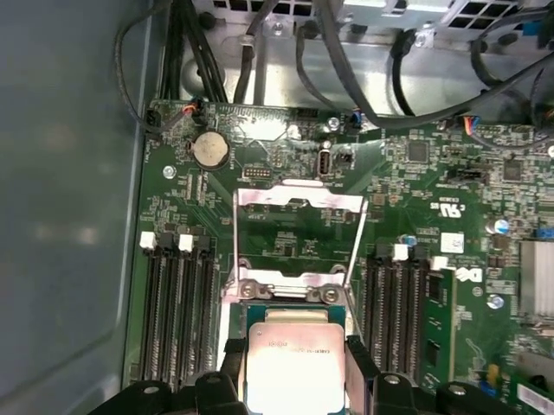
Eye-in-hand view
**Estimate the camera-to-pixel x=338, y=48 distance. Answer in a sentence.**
Measured from the camera, pixel x=338, y=48 is 146 mm away.

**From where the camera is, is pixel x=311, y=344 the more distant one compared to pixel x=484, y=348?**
No

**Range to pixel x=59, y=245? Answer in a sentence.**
Pixel x=59, y=245 sits 131 mm from the camera.

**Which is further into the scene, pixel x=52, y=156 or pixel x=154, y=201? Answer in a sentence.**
Of pixel x=52, y=156 and pixel x=154, y=201, the more distant from the viewpoint is pixel x=154, y=201.

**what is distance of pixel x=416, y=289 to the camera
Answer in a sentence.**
The camera is separated from pixel x=416, y=289 by 195 mm.

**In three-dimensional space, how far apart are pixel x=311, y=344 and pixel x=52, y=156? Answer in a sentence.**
Pixel x=311, y=344 and pixel x=52, y=156 are 127 mm apart.

